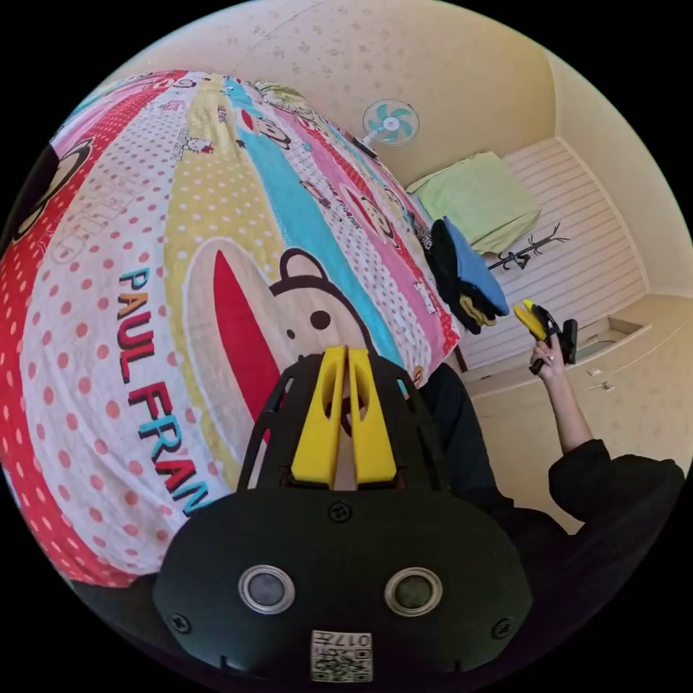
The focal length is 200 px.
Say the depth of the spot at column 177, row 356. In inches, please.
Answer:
3.3 inches
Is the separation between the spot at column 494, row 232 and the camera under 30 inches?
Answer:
no
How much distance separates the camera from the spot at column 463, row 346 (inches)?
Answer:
88.5 inches
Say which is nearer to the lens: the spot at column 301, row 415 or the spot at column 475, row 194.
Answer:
the spot at column 301, row 415
